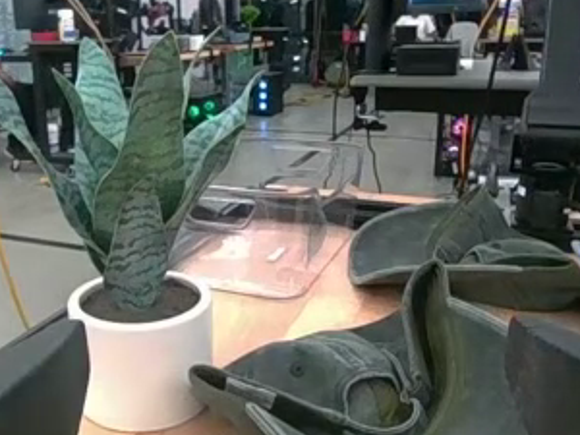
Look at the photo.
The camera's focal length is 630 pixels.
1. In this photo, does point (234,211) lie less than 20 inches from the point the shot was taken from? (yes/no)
No
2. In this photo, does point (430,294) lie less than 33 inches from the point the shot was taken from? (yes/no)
Yes
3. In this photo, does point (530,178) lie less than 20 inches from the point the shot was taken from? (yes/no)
No
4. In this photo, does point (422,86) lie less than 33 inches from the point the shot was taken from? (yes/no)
No
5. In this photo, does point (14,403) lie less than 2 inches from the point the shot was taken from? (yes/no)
No
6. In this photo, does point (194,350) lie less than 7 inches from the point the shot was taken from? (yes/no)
No
